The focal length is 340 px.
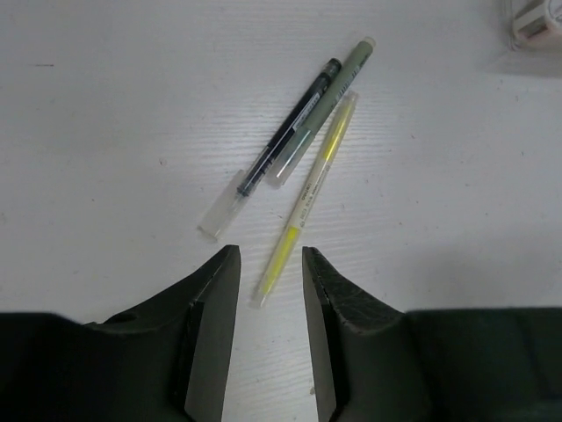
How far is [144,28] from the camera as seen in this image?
20.5 centimetres

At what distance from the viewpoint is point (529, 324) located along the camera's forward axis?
3.3 centimetres

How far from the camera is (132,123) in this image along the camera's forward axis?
0.202 meters

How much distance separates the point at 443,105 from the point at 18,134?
0.277 metres

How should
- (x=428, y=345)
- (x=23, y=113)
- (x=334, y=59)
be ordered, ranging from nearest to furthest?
(x=428, y=345), (x=23, y=113), (x=334, y=59)

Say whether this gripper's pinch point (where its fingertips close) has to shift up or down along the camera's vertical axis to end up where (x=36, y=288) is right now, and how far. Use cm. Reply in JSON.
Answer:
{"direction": "down", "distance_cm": 2.4}

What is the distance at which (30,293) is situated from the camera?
18.6cm

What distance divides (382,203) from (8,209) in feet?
0.742

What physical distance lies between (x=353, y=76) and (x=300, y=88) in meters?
0.037

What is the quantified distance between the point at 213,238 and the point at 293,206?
0.181ft

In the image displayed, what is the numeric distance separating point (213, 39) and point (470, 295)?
0.836 feet

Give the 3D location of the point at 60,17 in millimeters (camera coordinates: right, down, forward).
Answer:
(-128, -114, 195)

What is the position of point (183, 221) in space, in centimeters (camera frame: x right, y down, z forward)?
(-6.0, 0.3, 20.7)

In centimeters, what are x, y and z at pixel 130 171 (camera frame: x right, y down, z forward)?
(-9.0, -2.6, 20.1)

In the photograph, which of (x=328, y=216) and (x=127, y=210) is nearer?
(x=127, y=210)

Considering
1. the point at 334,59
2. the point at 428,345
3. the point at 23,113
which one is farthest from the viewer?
the point at 334,59

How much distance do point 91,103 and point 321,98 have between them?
140 millimetres

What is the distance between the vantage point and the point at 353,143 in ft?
0.777

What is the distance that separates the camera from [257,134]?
8.67 inches

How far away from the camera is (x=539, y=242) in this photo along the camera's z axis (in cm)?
27.4

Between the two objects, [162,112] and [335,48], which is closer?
[162,112]

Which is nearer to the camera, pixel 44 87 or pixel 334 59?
pixel 44 87

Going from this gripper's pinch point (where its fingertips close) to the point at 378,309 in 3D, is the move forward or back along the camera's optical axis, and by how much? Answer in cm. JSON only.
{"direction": "back", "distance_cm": 7.1}

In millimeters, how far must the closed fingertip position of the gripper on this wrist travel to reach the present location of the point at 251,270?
71

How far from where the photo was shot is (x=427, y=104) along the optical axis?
252 mm

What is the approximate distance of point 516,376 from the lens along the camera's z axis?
0.030 m

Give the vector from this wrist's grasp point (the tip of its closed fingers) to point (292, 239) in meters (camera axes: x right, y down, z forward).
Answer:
(0.012, -0.001, 0.071)
